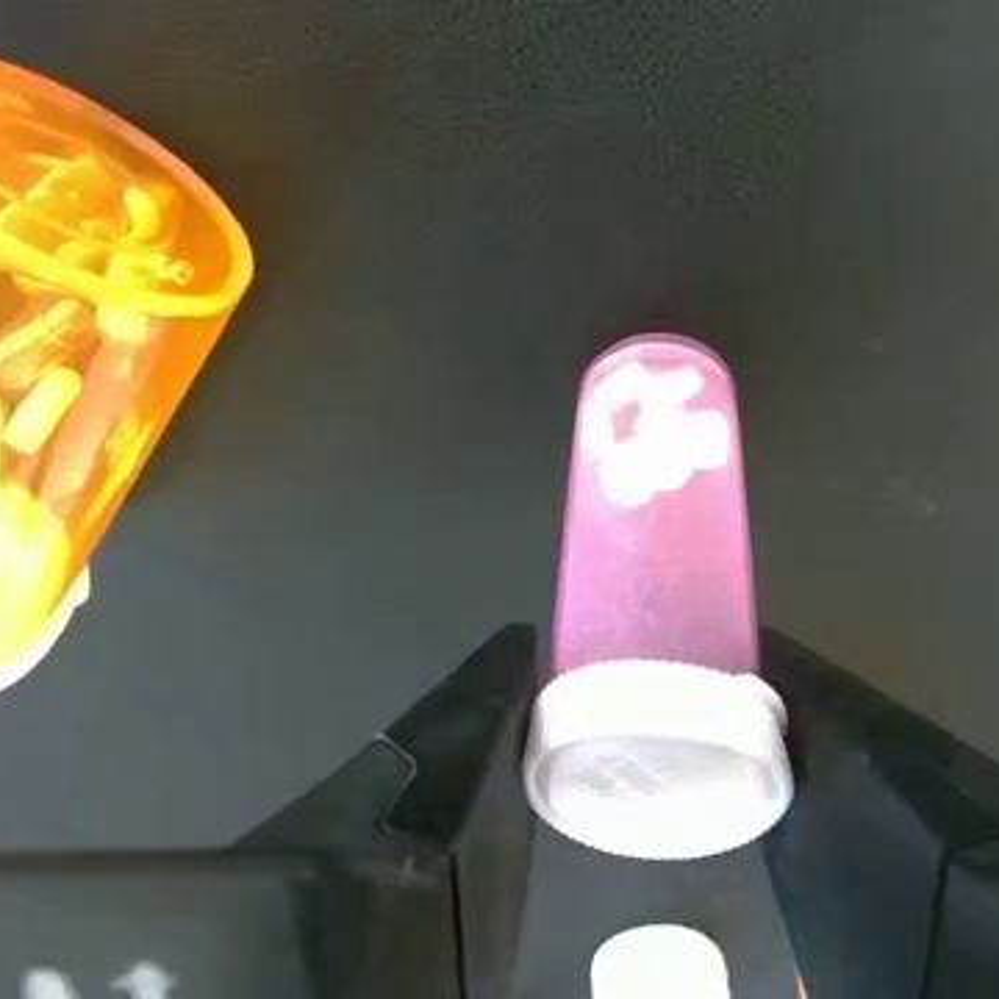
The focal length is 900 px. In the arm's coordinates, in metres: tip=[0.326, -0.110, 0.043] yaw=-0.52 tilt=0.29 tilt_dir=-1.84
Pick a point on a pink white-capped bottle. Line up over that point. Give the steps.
Pink white-capped bottle: pixel (656, 761)
Going straight down, the gripper lands at: (640, 664)
Offset right in the image ≈ -0.003 m
Offset up in the image ≈ 0.015 m (as if seen from straight overhead; perspective puts the point's pixel below the landing spot)
Image right, in the arm's axes = (cos(yaw), sin(yaw)) = (cos(-0.52), sin(-0.52)) = (0.868, -0.497)
Image up, in the arm's axes = (-sin(yaw), cos(yaw)) = (0.497, 0.868)
Move = offset right × image right + offset up × image up = -0.003 × (0.868, -0.497) + 0.015 × (0.497, 0.868) = (0.005, 0.015) m
New position = tip + move = (0.326, -0.110) + (0.005, 0.015) = (0.331, -0.095) m
Length of the move = √(0.005² + 0.015²) = 0.016 m
Lined up before moving (within 0.02 m)? 0.016 < 0.02, so yes
